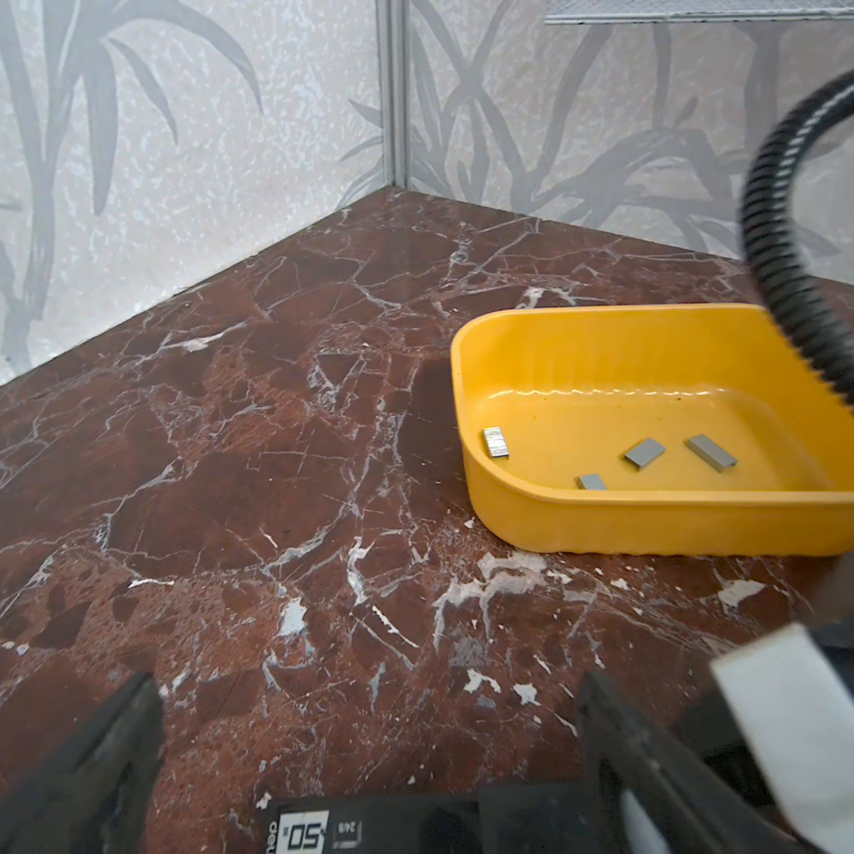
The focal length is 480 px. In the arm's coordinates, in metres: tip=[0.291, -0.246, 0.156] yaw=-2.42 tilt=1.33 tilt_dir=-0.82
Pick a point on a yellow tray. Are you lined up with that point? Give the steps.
Yellow tray: at (586, 381)
Going straight down, the gripper lands at: (390, 837)
Offset right in the picture ~ 0.161 m
Offset up in the picture ~ 0.262 m
Picture right, in the arm's axes = (cos(yaw), sin(yaw)) = (cos(-2.42), sin(-2.42)) = (-0.751, -0.661)
Picture up, in the arm's axes = (-sin(yaw), cos(yaw)) = (0.661, -0.751)
Move = offset right * picture right + offset up * picture up = 0.161 * (-0.751, -0.661) + 0.262 * (0.661, -0.751) = (0.052, -0.303) m
Target = tip + move = (0.291, -0.246) + (0.052, -0.303) = (0.343, -0.549) m
Distance to move = sqrt(0.052**2 + (-0.303)**2) = 0.307 m
Lined up (within 0.02 m)? 0.307 >= 0.02, so no
